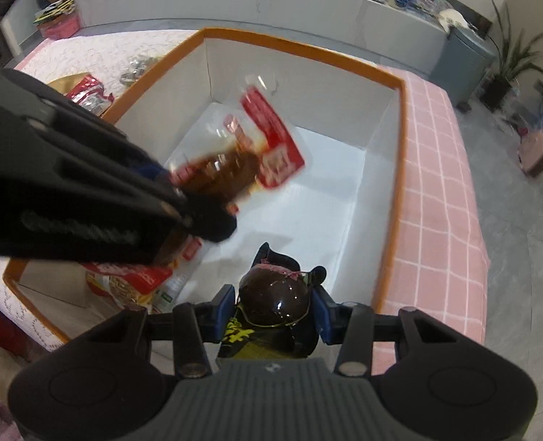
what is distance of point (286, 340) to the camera 12.4 centimeters
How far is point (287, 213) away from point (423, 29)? 135.5 centimeters
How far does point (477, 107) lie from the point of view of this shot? 109.7 centimeters
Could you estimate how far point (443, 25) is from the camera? 88.6 centimeters
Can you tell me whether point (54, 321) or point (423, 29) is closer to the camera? point (54, 321)
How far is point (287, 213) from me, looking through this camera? 27.1 centimeters
